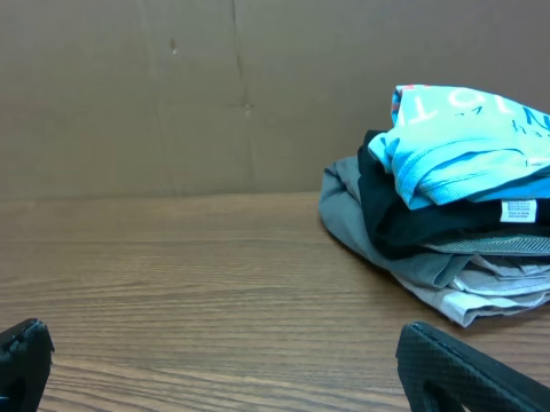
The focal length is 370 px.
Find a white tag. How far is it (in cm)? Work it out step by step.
Position in the image: (518, 210)
Opposite edges: (502, 211), (535, 211)
Size in pixels = 535 - 502 = 33 px
Physical size: about 2.5 cm
Depth = focal length * physical size / size in pixels = 370 * 2.5 / 33 = 28.0 cm
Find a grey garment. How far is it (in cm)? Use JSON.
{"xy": [429, 269], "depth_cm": 32.8}
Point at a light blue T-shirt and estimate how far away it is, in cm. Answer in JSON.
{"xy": [472, 148], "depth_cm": 32.0}
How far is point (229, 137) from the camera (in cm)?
62.8
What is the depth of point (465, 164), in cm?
31.3
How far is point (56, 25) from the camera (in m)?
0.596
